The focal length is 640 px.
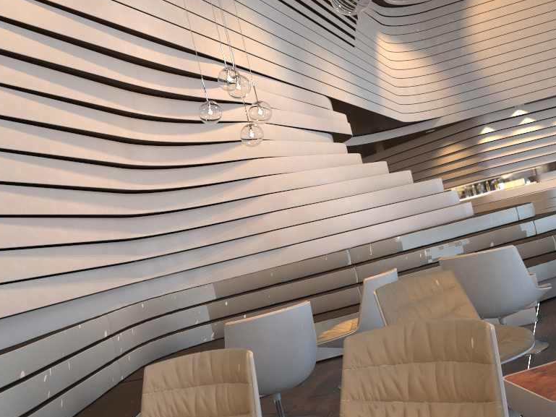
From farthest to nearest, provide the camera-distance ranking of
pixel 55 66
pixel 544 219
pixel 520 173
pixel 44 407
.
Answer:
pixel 520 173, pixel 544 219, pixel 55 66, pixel 44 407

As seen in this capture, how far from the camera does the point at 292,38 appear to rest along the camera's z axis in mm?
7911

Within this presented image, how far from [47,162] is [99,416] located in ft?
5.18

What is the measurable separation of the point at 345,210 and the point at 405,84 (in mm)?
7183

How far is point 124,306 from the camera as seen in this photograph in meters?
5.25

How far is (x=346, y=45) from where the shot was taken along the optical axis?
1022 cm

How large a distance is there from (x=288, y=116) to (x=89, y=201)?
10.5 feet

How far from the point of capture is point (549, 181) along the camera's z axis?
46.6 ft

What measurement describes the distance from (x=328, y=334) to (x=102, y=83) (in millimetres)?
2474

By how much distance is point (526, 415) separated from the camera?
2461mm

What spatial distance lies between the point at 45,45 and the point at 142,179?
1515 millimetres

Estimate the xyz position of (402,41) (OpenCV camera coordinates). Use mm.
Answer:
(2521, -3379, 13415)

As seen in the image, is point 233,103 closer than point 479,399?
No

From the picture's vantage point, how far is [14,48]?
363 centimetres

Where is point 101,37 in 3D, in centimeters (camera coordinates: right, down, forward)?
(-120, -116, 441)

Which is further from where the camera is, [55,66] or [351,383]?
[55,66]

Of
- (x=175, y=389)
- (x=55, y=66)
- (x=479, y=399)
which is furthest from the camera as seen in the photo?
(x=55, y=66)

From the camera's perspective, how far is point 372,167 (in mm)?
7624

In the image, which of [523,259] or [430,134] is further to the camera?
[430,134]

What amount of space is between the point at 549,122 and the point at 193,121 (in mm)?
10343

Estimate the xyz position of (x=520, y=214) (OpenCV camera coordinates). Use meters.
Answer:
(2.73, 0.07, 7.34)

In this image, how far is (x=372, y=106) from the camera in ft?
35.6

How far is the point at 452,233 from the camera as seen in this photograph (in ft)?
22.7
